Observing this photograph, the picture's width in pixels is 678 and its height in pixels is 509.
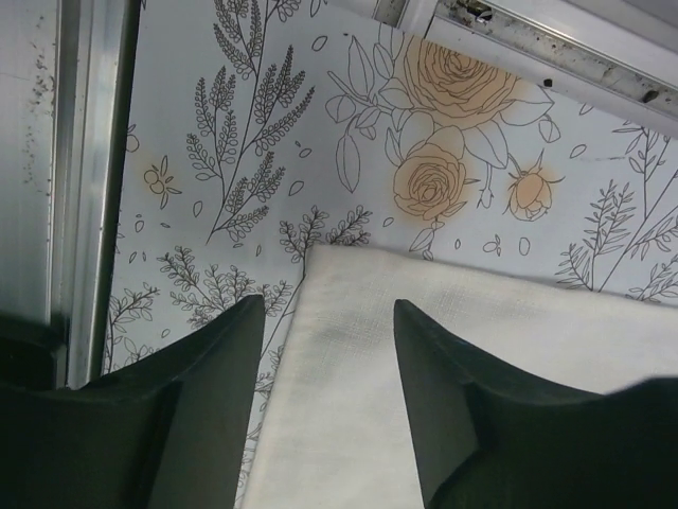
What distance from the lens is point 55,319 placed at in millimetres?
177

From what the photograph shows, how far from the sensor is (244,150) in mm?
143

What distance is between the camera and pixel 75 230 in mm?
156

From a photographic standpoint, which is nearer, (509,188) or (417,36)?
(417,36)

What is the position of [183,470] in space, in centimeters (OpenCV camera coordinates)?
(-2.7, 3.8, 7.5)

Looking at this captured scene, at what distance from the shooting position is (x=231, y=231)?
15.7cm

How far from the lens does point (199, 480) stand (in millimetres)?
84

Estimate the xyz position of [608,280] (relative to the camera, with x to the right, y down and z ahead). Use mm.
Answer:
(118, 9, 174)

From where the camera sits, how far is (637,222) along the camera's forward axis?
0.531 ft

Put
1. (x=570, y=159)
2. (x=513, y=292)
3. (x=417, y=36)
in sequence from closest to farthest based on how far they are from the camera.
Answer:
(x=417, y=36)
(x=570, y=159)
(x=513, y=292)

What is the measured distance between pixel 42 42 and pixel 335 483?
23.6 cm

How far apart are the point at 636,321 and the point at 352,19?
0.577ft

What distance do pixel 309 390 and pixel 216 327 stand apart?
0.097 m

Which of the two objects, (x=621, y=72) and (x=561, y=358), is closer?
(x=621, y=72)

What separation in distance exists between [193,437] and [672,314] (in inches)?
8.18

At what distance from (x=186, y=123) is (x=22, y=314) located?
0.115m

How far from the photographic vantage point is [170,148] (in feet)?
0.465

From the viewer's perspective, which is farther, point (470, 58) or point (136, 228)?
point (136, 228)

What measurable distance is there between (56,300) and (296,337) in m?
0.101

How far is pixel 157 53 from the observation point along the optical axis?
0.420ft

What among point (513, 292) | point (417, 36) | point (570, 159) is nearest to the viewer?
point (417, 36)

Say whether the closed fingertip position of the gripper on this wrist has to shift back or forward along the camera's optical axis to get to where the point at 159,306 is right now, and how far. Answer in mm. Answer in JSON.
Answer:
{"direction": "forward", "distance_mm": 22}

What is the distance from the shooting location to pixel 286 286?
169 millimetres

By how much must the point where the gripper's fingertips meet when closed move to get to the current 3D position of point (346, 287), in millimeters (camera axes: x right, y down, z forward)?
(8, -6, 20)

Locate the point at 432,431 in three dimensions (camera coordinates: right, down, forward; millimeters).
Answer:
(24, 41, 97)

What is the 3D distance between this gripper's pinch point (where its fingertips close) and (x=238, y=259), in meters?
0.041

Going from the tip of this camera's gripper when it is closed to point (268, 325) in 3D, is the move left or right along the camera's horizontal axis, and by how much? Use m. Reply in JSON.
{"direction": "left", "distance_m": 0.025}
